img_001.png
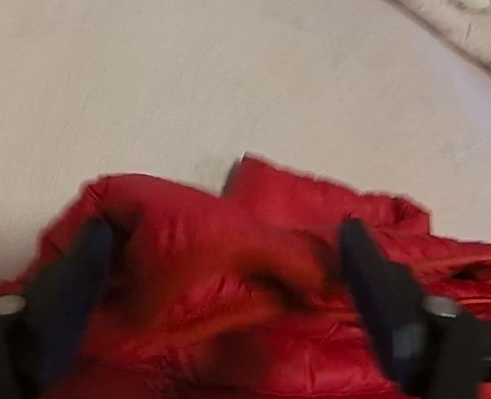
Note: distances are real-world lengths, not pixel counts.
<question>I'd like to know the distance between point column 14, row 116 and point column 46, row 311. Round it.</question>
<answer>20 cm</answer>
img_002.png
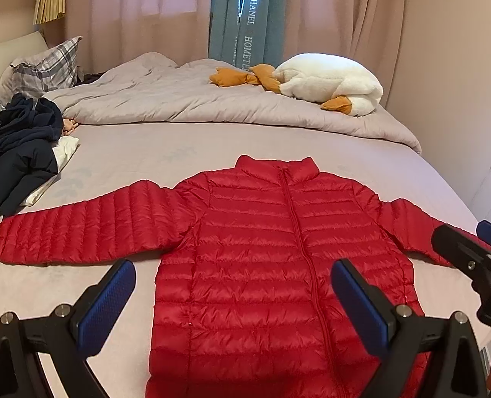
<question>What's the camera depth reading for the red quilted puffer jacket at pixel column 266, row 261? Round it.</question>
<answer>33 cm</answer>
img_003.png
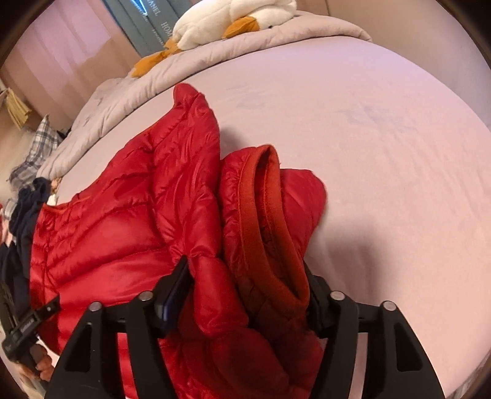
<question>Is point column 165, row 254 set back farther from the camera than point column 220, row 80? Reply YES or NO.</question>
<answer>NO</answer>
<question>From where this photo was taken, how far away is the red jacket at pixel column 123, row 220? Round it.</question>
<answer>11 cm</answer>
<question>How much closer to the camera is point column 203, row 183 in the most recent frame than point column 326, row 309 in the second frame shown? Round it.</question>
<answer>17 cm</answer>
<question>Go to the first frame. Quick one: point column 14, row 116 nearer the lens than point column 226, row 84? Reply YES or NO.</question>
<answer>YES</answer>
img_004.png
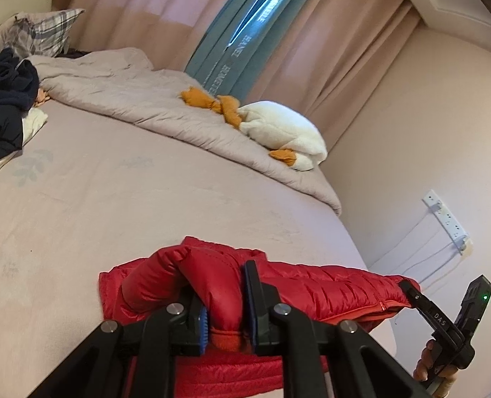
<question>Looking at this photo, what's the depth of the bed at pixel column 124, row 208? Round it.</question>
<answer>39 cm</answer>
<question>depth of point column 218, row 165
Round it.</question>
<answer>75 cm</answer>
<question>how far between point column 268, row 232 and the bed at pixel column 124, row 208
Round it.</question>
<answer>39 cm</answer>
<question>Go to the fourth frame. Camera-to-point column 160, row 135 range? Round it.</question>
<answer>69 cm</answer>
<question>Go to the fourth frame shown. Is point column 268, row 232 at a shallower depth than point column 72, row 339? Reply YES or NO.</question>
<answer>NO</answer>
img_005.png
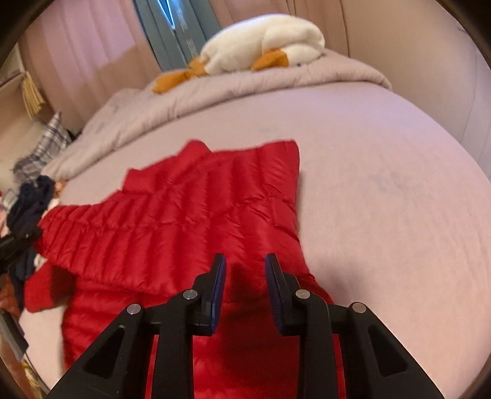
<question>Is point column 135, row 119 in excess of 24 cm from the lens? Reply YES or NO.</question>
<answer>YES</answer>
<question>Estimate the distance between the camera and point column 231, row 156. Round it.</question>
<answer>24 cm</answer>
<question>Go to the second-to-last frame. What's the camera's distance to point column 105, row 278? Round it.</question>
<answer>24 cm</answer>
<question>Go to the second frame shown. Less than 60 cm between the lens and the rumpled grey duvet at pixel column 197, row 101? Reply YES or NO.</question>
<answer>NO</answer>
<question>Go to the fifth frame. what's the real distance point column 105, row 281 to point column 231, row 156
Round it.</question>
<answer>22 cm</answer>
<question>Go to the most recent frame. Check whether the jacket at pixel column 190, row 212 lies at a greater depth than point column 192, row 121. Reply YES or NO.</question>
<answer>NO</answer>
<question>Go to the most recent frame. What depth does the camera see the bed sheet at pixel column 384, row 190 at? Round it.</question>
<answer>20 cm</answer>
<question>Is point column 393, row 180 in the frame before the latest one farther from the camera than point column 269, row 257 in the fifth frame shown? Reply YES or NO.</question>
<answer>YES</answer>
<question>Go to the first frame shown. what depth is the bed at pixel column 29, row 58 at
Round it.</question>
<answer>25 cm</answer>
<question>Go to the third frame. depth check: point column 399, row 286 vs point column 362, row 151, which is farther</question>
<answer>point column 362, row 151</answer>
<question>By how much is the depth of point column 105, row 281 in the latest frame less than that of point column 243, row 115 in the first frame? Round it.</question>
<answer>17 cm</answer>
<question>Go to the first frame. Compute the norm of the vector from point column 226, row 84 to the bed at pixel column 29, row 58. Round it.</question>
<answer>16 cm</answer>
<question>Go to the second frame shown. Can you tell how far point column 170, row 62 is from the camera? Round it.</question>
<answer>120 cm</answer>
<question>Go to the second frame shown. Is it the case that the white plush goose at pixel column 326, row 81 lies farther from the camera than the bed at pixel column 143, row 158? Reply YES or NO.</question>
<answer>YES</answer>
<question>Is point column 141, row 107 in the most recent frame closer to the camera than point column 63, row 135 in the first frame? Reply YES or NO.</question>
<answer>NO</answer>
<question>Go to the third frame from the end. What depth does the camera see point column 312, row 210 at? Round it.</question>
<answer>12 cm</answer>
